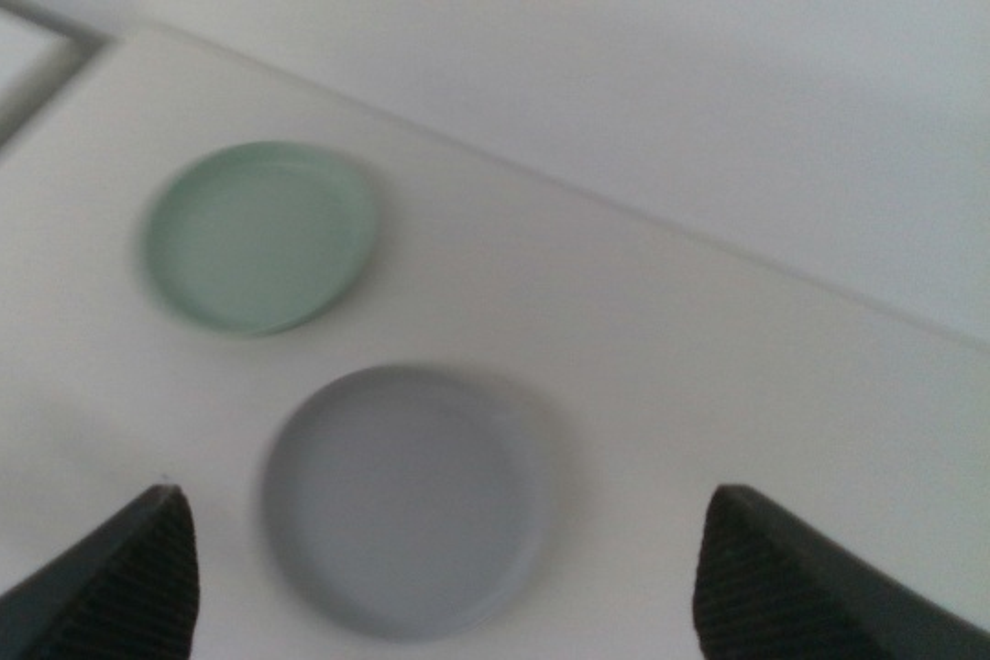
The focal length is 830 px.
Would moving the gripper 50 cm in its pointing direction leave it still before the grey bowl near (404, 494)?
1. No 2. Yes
1
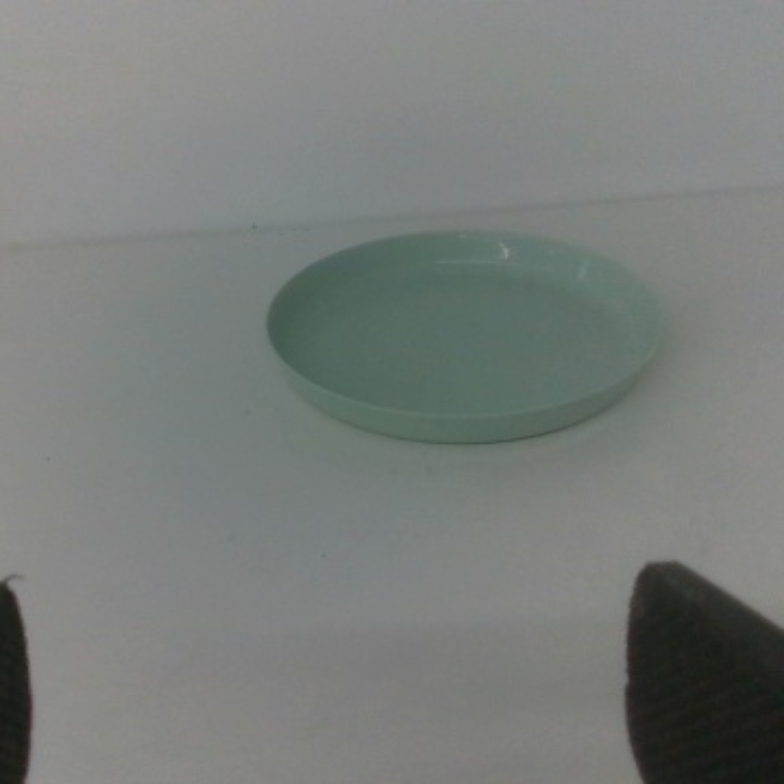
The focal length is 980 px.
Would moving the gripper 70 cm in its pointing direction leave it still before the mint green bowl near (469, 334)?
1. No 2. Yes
1
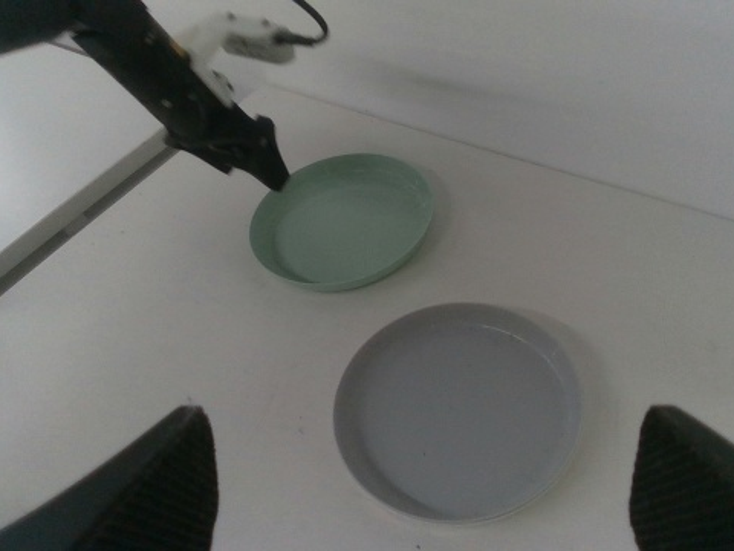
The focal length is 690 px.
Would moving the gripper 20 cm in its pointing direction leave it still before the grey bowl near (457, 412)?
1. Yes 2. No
1
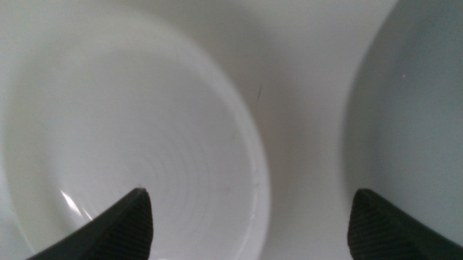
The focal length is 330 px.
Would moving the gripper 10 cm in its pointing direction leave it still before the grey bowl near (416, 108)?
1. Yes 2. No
2
